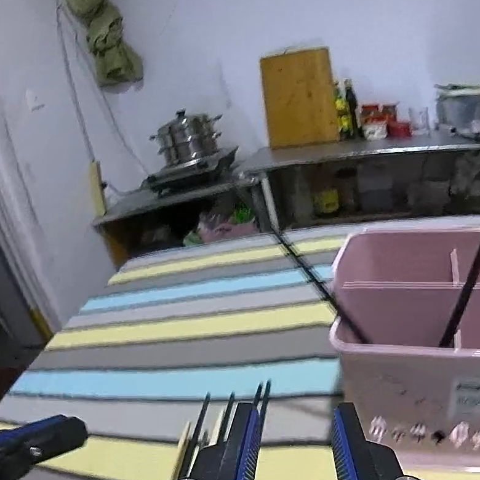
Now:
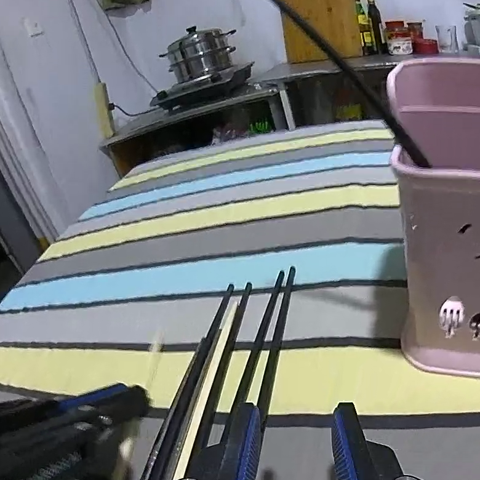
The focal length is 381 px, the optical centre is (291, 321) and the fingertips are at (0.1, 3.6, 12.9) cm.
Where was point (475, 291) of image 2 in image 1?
[392, 413]
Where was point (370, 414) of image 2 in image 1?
out of view
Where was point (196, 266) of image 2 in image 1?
[188, 374]
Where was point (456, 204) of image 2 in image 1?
[372, 365]
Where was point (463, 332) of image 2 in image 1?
[387, 438]
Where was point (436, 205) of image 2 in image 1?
[360, 367]
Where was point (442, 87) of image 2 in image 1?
[381, 256]
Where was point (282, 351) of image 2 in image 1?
[261, 448]
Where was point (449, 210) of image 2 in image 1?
[368, 369]
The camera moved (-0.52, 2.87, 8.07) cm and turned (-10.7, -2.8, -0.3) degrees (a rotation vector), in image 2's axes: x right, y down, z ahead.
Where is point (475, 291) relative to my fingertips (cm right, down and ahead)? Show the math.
Match in image 1: (392, 413)
Lens distortion: too large to triangulate
Depth by eye ≈ 15.0 cm
Right of the camera ≈ 7.9 cm
Down from the camera ≈ -1.3 cm
Offset = (right, down, depth) − fingertips = (7.9, -1.3, 15.0) − (0.1, 3.6, 12.9) = (7.8, -4.9, 2.1) cm
Would closing now pinch that exact spot? no
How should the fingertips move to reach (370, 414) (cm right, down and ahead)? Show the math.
Match in image 1: out of view, so can't triangulate
Depth by eye ≈ 18.0 cm
Right of the camera ≈ 3.8 cm
Down from the camera ≈ 4.6 cm
Offset = (right, down, depth) − fingertips = (3.8, 4.6, 18.0) − (0.1, 3.6, 12.9) = (3.7, 1.0, 5.1) cm
Would closing now pinch that exact spot? no
